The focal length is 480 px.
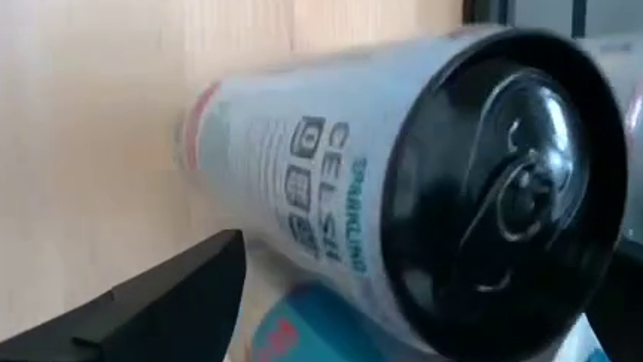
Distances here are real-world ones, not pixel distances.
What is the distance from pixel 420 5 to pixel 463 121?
0.191m

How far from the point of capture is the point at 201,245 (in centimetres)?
10.1

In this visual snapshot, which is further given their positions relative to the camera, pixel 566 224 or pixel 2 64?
pixel 2 64

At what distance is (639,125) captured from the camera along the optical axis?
0.362 ft

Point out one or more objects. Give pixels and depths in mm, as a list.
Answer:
- dark-topped silver can [481,207]: 92 mm

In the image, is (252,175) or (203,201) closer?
(252,175)

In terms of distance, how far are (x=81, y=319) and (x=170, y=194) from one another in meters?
0.150

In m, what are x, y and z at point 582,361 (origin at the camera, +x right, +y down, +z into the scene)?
(0.074, 0.051, 0.131)

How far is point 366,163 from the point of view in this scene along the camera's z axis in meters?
0.090

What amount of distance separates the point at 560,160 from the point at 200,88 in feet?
0.530

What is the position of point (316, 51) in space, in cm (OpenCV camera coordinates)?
(-0.2, -6.3, 23.7)

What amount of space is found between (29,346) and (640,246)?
0.337ft

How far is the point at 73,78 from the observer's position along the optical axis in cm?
19.4

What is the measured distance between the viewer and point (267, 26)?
0.225m

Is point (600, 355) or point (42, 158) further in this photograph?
point (42, 158)

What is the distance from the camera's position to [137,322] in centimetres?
7.0

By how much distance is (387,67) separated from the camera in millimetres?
100

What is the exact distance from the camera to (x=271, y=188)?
0.121 meters
